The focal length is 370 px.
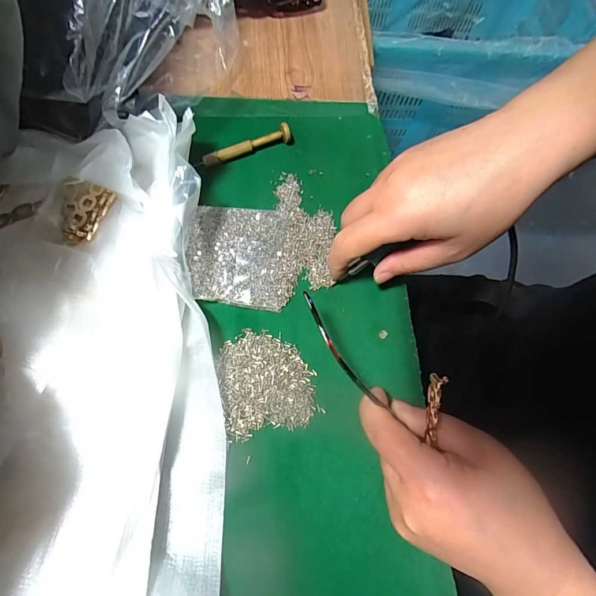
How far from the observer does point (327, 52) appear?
38.0cm

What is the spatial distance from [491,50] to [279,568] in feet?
2.722

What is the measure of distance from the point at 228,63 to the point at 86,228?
0.723 feet

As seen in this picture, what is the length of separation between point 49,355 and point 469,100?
821mm

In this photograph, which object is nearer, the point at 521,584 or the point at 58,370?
the point at 521,584

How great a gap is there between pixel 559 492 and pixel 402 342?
0.522 ft

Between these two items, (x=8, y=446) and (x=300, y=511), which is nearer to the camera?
(x=8, y=446)

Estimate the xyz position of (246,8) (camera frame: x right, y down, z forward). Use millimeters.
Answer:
(-53, -285, 385)

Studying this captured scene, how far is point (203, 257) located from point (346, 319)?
11.7 centimetres

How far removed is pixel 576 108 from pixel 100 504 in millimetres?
333

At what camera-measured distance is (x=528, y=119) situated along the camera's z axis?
211mm

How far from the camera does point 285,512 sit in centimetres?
22.9

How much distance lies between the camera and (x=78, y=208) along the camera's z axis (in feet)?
0.833

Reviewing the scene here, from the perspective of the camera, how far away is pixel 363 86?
1.210 ft

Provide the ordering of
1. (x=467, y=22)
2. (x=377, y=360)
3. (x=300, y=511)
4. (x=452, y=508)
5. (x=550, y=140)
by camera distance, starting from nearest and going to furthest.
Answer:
(x=452, y=508) < (x=550, y=140) < (x=300, y=511) < (x=377, y=360) < (x=467, y=22)

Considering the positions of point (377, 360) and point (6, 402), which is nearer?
point (6, 402)

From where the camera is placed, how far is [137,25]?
0.235m

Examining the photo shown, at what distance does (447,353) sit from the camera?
364mm

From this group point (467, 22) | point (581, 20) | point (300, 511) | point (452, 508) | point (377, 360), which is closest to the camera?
point (452, 508)

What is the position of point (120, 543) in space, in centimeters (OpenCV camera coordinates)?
(-9.8, 13.5, 18.6)

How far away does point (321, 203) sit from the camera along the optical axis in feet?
1.029

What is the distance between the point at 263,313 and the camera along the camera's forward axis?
274mm

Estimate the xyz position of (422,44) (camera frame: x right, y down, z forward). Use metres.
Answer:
(0.208, -0.427, 0.675)
